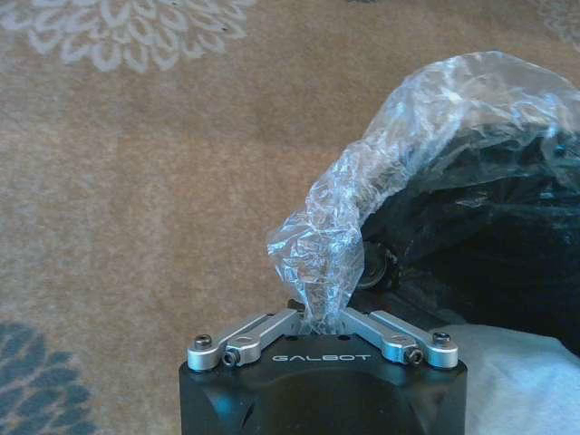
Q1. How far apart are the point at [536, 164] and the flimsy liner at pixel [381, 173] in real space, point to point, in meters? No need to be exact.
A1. roughly 0.10m

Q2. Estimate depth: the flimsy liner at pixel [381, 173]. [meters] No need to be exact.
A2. 0.18m from the camera.

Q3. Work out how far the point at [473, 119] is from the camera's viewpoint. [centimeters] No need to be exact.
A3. Looks like 18cm.

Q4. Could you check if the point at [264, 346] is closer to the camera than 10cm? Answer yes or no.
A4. No.

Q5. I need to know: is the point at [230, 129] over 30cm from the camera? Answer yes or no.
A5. Yes.

